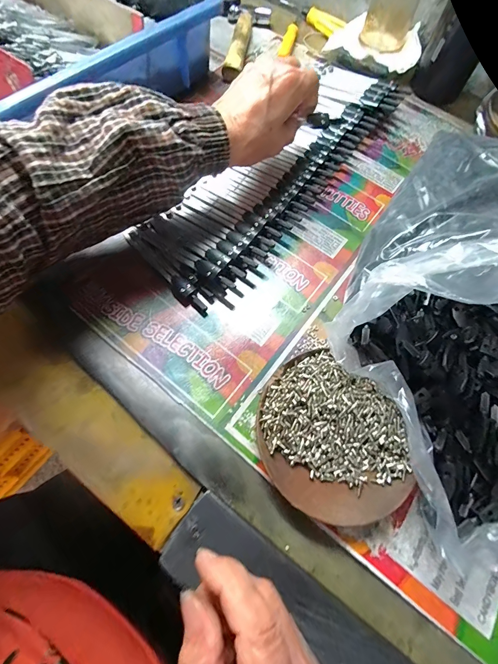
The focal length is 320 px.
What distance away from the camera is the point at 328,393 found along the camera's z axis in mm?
230

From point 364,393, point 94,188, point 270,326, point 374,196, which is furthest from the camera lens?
point 374,196

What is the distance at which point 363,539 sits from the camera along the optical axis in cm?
22.1

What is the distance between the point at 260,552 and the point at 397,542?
94 millimetres

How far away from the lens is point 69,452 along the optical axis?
0.232 meters

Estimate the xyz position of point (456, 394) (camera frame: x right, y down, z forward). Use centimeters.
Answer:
(14.1, 4.2, 21.8)

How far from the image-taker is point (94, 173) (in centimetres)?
19.8

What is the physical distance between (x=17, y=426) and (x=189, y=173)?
598 mm

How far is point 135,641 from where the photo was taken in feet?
0.923

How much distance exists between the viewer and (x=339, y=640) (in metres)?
0.198

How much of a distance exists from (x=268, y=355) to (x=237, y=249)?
95 millimetres

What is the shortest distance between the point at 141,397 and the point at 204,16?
388 mm

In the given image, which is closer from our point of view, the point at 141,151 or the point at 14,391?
the point at 141,151

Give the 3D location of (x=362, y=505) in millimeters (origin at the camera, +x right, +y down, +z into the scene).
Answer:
(75, 113, 218)

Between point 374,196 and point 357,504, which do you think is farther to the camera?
point 374,196

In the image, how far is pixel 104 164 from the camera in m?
0.198

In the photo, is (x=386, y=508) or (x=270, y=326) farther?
(x=270, y=326)

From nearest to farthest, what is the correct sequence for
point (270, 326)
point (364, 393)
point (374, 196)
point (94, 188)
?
1. point (94, 188)
2. point (364, 393)
3. point (270, 326)
4. point (374, 196)

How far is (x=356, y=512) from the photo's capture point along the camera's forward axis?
0.215 meters

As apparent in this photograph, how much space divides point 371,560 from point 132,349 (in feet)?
0.731

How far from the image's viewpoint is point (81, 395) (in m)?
0.245

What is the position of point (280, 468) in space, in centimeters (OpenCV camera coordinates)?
(2.2, 9.2, 22.4)
